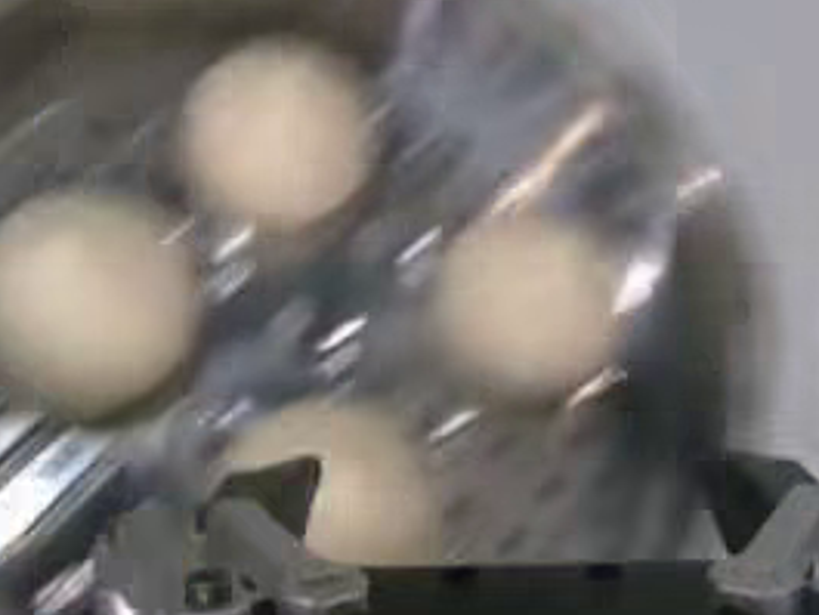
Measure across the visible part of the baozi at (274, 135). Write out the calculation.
True size: about 7.0 cm
Endpoints: (190, 178), (362, 92)
Size in the image = sqrt((362 - 190)^2 + (178 - 92)^2) = 192 px
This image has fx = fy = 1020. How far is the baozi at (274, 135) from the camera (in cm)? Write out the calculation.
Distance from the camera = focal length * true size / size in the image = 1020 * 7.0 / 192 = 37.2 cm
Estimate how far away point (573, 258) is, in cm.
36.2
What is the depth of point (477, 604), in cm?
15.9
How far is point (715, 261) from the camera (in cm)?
35.1
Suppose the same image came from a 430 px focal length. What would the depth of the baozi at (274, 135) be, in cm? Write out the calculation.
Distance from the camera = focal length * true size / size in the image = 430 * 7.0 / 192 = 15.7 cm
